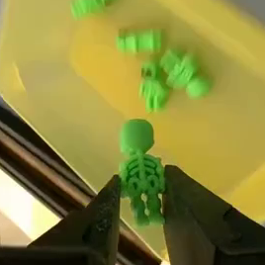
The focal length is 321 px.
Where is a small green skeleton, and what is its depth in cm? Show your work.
Location: (140, 169)
Edges: (137, 118), (146, 225)
Span in the image = √((146 − 137)² + (225 − 118)²) = 107 px
Physical span ≈ 3.3 cm
Distance from the camera = focal length × physical span / span in the image = 321 × 3.3 / 107 = 9.9 cm
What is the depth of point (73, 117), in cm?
24.3
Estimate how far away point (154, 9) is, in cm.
20.4
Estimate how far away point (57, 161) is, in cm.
31.3
